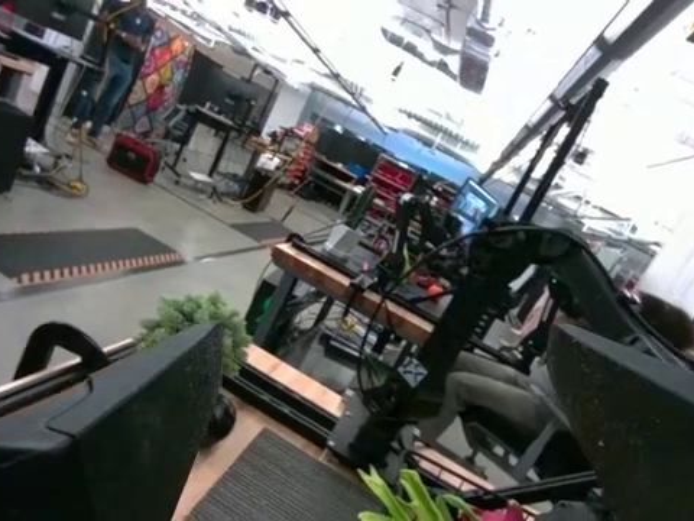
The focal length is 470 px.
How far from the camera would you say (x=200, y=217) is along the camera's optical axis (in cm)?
498.3

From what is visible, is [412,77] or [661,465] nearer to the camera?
[661,465]

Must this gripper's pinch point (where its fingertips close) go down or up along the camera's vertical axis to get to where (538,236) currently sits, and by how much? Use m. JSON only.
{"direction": "up", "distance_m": 0.051}

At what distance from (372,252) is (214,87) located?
4178 mm

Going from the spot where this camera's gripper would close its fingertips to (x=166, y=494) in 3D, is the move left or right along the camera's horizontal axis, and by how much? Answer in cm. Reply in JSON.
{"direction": "left", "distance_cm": 4.2}

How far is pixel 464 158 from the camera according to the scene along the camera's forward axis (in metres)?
5.007

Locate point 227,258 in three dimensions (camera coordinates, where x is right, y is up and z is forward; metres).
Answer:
(-1.054, 0.019, 4.154)

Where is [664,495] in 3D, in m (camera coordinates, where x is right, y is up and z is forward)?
(0.050, -0.037, 0.072)

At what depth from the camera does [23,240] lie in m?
2.765

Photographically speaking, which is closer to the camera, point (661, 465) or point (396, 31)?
point (661, 465)

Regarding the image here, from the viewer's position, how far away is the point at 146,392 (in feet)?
0.236

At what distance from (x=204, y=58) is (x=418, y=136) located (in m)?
2.648

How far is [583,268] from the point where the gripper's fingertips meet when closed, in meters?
0.531

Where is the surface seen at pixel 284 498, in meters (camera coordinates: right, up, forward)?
(-0.076, -0.288, 0.562)

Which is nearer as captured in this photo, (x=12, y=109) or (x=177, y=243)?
(x=12, y=109)

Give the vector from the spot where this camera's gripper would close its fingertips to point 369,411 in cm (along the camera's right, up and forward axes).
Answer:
(2.2, -20.6, 58.8)

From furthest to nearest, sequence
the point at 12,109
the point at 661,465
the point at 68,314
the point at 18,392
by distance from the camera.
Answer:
the point at 12,109 > the point at 68,314 > the point at 18,392 > the point at 661,465

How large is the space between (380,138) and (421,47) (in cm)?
103.1

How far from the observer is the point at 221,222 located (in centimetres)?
515.2

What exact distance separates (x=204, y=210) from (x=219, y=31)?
2109 mm

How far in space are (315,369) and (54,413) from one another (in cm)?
261.3

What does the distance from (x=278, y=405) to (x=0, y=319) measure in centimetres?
190.2

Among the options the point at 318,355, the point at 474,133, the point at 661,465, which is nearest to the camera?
the point at 661,465

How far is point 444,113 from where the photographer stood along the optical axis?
16.439ft

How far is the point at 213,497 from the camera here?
0.517 m

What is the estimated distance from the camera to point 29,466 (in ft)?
0.162

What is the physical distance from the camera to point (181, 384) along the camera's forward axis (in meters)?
0.083
